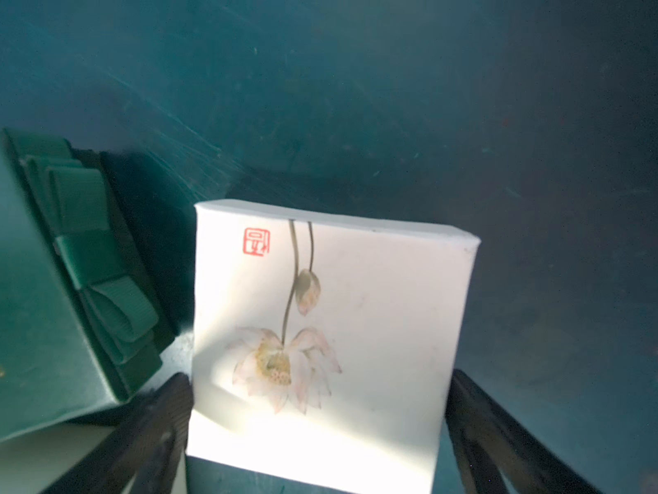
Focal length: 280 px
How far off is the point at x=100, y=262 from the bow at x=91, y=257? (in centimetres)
0.3 cm
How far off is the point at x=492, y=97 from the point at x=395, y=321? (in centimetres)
7.9 cm
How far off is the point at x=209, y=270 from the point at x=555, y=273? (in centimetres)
12.1 cm
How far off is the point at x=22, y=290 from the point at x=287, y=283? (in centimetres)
8.0 cm
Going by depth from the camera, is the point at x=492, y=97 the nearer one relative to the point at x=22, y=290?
no
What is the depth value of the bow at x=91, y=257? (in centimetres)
8.1 cm
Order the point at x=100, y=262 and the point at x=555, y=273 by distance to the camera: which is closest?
the point at x=100, y=262
